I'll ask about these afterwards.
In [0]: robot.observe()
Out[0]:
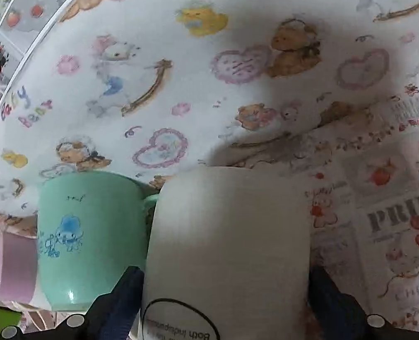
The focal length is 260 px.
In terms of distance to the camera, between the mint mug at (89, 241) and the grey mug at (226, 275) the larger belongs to the mint mug.
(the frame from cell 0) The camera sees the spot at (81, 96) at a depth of 4.1in.
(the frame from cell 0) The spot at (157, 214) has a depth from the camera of 4.2in.
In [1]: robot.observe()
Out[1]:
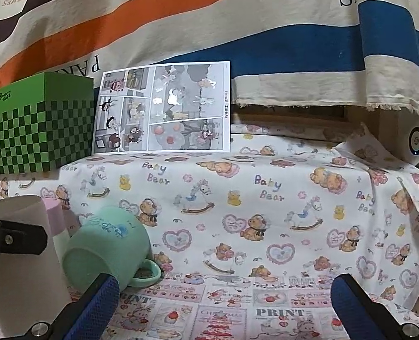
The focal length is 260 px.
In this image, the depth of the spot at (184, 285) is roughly 11.4in.
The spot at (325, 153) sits 14.1in from the camera.
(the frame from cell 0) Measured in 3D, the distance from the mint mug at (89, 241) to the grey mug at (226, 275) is 3.9in.
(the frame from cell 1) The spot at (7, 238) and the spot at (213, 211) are 8.8in apart.
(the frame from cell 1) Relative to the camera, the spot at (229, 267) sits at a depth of 12.2in.
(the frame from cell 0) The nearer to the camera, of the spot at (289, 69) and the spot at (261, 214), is the spot at (261, 214).
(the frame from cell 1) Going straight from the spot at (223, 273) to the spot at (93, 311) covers 10.1in.
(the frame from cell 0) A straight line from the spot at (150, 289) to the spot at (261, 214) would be 2.0in long.
